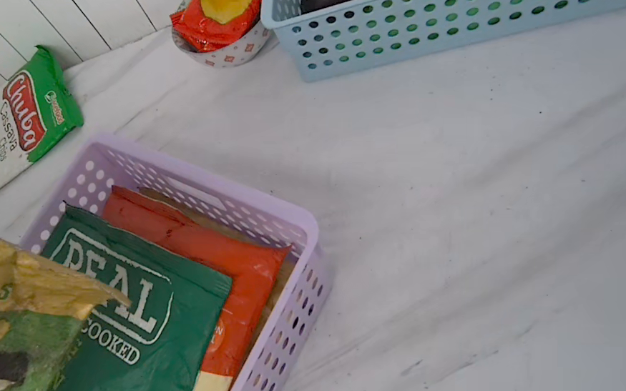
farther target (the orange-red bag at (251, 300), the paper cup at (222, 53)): The paper cup
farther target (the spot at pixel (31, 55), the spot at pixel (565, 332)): The spot at pixel (31, 55)
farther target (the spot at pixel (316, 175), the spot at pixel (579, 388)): The spot at pixel (316, 175)
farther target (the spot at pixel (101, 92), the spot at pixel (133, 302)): The spot at pixel (101, 92)
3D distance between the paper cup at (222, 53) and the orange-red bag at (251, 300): 24.9 centimeters
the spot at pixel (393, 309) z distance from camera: 36.0 centimeters
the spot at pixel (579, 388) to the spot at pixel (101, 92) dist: 55.9 centimeters
